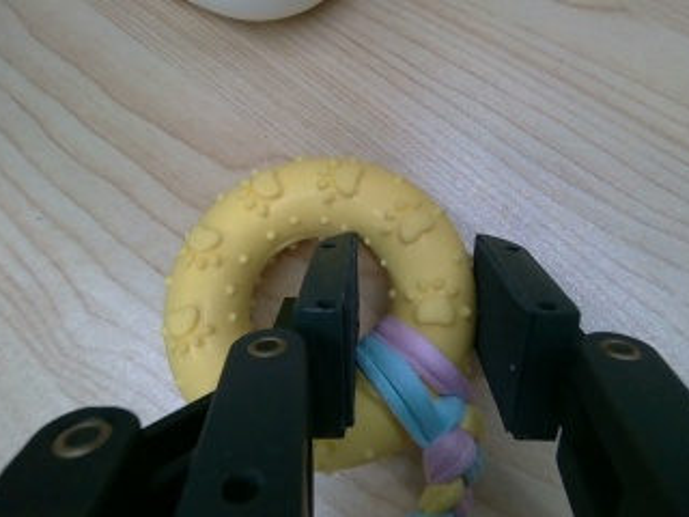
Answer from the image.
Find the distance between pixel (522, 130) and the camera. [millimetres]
126 mm.
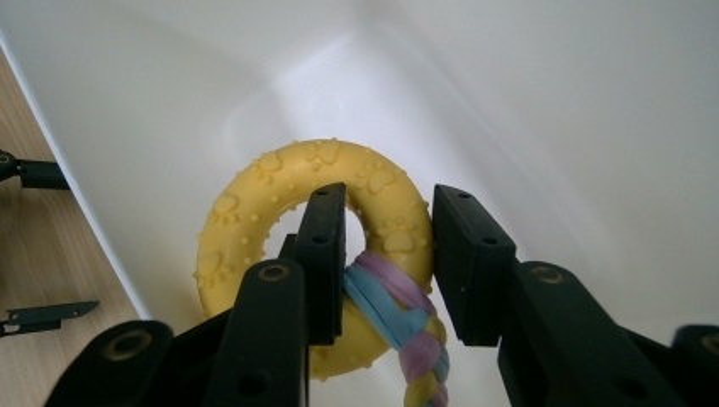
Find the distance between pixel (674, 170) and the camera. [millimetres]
150 mm.
